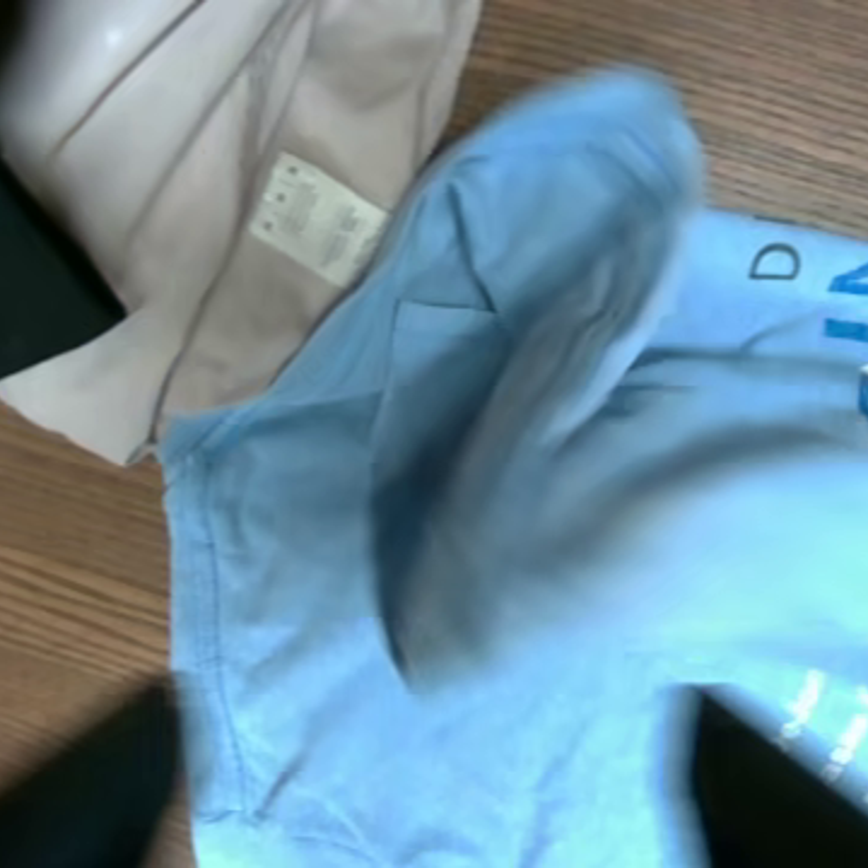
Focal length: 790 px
Q1. Along the gripper's pointing direction, how far is the fingertip plane from the blue shirt near [669, 444]? I need it in centimeters.
A1. 16.5 centimetres

Q2. side-to-side offset of the blue shirt near [669, 444] from fingertips
I need it in centimeters.
A2. right: 7.9 centimetres

